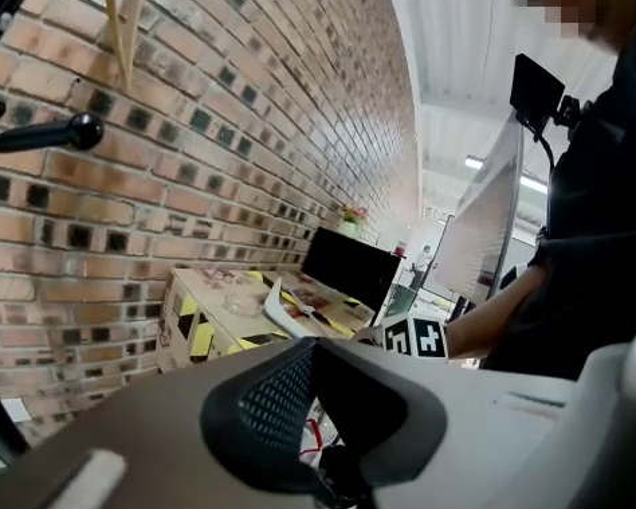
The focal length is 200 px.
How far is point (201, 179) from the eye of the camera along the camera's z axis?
0.414 meters

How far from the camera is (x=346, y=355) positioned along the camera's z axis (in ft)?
0.283

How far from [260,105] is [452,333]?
2.195ft

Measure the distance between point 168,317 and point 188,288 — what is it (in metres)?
0.121

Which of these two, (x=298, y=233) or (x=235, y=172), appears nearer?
(x=235, y=172)

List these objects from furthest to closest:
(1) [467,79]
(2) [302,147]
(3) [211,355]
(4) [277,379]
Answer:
(1) [467,79], (2) [302,147], (3) [211,355], (4) [277,379]

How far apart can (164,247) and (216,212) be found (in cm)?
15.8

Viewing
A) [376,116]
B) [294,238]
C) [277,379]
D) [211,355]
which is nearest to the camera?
[277,379]

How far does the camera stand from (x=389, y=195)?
6.195 feet

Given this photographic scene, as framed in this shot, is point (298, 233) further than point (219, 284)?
Yes

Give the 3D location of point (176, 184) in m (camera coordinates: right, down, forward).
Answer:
(-0.311, -0.149, 0.371)

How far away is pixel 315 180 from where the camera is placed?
79.0cm

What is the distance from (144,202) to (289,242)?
54.3 cm

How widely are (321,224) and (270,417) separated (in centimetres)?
93.4

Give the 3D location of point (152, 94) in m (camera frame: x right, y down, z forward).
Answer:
(-0.311, -0.292, 0.242)

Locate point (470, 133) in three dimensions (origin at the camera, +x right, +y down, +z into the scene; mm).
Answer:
(2037, -1556, 2031)

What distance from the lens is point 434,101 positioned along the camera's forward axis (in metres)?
1.683

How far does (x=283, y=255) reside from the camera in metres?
0.820

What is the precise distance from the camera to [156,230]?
1.220 ft

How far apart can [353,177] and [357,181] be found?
6.7 cm

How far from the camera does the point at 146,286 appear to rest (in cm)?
39.6

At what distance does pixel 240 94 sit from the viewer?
0.386 meters

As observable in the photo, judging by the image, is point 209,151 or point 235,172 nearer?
point 209,151
